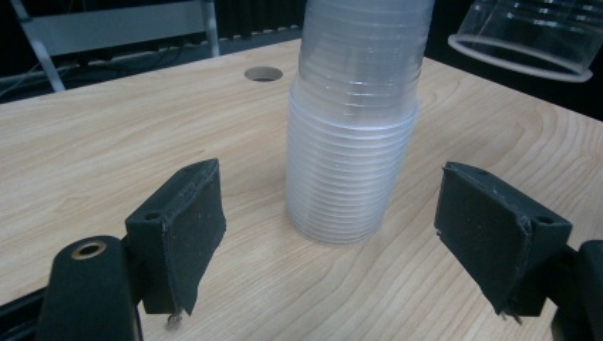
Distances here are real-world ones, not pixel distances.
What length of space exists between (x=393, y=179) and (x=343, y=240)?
0.166ft

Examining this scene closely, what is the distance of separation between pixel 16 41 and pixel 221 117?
5.931ft

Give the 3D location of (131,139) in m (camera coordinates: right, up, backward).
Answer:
(-0.154, 0.028, -0.280)

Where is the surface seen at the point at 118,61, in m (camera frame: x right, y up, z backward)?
(-1.089, 0.653, -1.837)

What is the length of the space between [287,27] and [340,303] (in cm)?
262.3

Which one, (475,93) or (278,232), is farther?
(475,93)

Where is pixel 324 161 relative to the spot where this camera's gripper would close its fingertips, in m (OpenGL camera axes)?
(0.002, 0.011, -0.047)

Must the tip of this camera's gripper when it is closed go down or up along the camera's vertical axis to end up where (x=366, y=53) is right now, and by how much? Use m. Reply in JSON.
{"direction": "up", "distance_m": 0.055}

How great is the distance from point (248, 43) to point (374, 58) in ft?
7.649

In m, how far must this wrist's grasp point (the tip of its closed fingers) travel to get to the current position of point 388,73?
0.060

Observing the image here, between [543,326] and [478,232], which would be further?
[543,326]

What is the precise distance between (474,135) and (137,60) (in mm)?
2044

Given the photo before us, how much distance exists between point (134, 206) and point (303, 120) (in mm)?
145

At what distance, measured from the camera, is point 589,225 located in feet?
0.756

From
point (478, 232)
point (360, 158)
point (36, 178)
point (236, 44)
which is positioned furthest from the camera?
point (236, 44)

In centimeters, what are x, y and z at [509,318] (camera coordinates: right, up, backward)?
(11.7, -8.3, -17.0)

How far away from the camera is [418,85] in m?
0.404

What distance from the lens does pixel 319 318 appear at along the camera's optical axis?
0.165m

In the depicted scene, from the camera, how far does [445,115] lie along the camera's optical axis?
1.139 feet

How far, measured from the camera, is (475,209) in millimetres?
84

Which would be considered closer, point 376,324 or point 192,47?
point 376,324

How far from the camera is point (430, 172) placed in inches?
10.49

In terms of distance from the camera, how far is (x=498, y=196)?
7.8 cm

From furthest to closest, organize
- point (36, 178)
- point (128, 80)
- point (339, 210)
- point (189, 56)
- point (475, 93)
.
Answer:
point (189, 56) → point (475, 93) → point (128, 80) → point (36, 178) → point (339, 210)

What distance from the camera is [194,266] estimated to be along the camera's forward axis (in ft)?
0.254

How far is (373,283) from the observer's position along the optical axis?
183 millimetres

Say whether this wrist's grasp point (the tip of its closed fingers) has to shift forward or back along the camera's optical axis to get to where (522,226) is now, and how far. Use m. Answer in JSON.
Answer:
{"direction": "back", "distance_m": 0.044}
